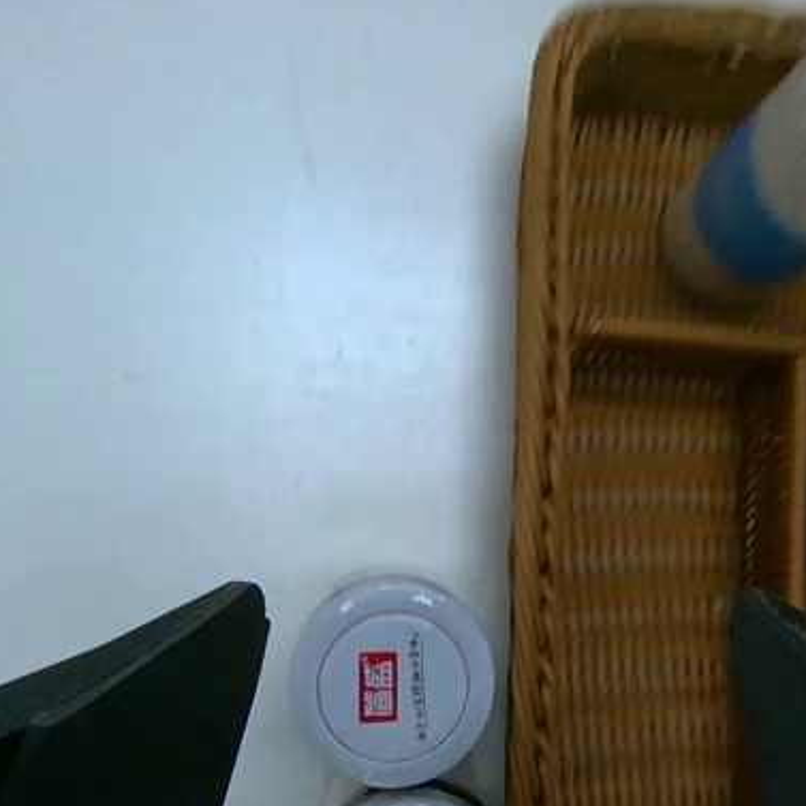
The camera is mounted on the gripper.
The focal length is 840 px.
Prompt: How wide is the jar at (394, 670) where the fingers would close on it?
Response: 0.06 metres.

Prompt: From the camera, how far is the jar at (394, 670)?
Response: 0.25 metres.

